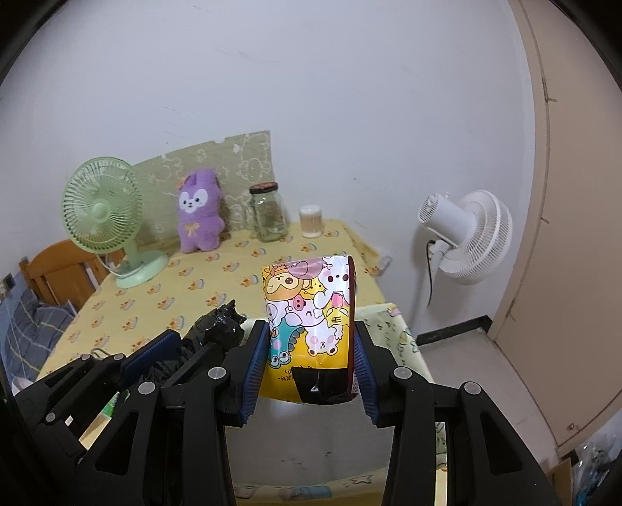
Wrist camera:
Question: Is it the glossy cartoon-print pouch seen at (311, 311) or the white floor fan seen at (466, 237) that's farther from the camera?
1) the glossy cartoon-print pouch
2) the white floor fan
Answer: 2

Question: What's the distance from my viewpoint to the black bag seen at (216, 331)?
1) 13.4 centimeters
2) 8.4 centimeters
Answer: 1

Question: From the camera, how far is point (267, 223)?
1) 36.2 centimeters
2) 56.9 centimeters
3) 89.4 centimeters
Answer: 2

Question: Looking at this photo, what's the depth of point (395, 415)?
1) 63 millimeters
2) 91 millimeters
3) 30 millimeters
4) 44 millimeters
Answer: 1

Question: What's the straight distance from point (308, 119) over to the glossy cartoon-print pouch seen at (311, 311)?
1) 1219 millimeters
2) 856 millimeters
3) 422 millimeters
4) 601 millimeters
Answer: 4

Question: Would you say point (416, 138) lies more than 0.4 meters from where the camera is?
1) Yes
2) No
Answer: 1

